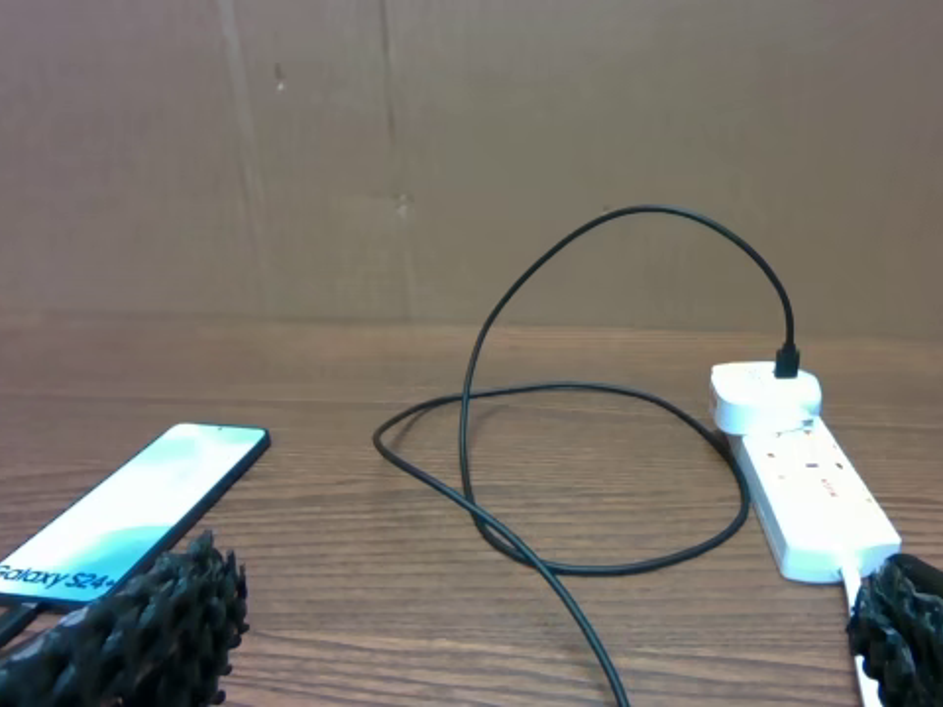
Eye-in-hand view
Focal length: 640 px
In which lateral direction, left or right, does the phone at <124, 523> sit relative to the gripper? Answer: Hmm, left.
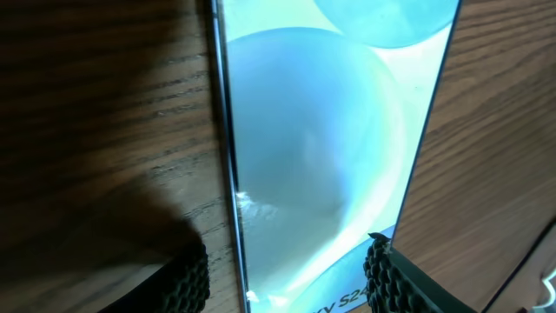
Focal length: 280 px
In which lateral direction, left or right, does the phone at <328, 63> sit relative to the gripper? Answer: Hmm, right.
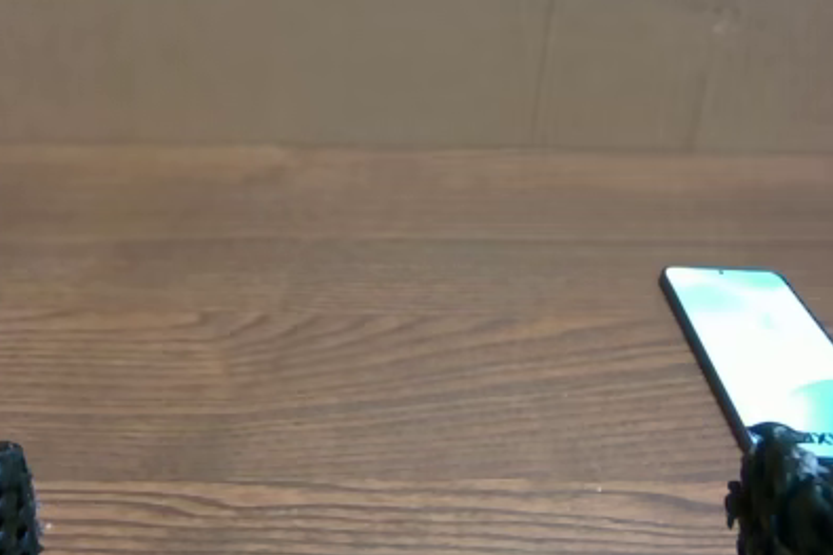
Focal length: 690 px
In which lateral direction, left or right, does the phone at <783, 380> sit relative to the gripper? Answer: Hmm, right.
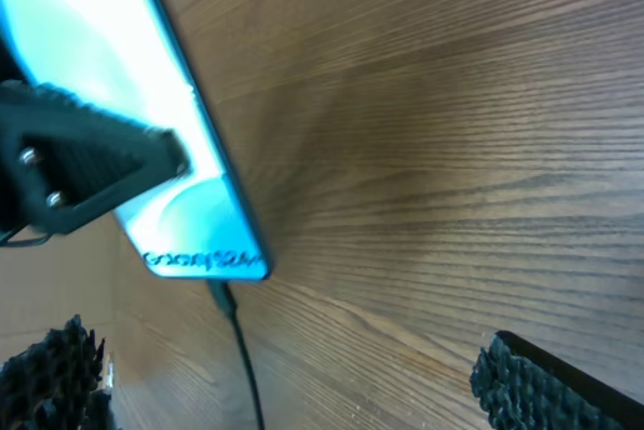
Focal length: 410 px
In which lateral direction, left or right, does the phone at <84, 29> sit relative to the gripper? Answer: Hmm, left.
